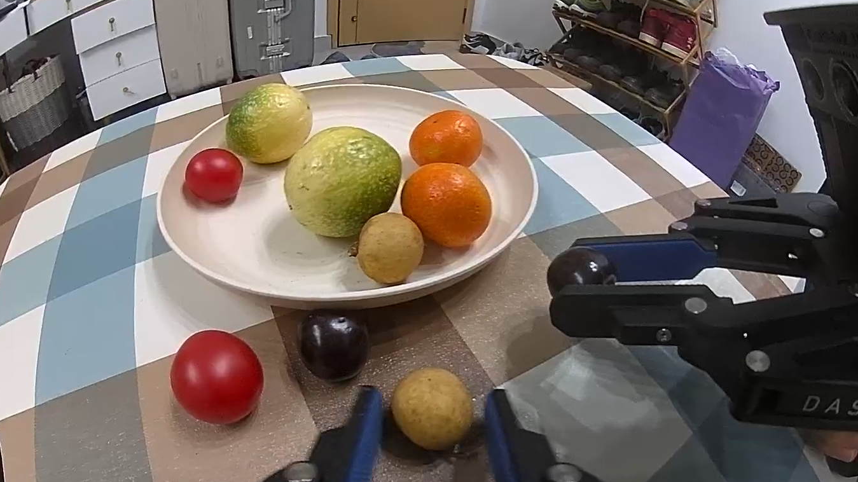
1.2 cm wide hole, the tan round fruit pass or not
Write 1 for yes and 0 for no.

0

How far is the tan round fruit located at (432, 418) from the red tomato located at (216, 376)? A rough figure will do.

Around 7 cm

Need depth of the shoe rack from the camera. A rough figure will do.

Around 108 cm

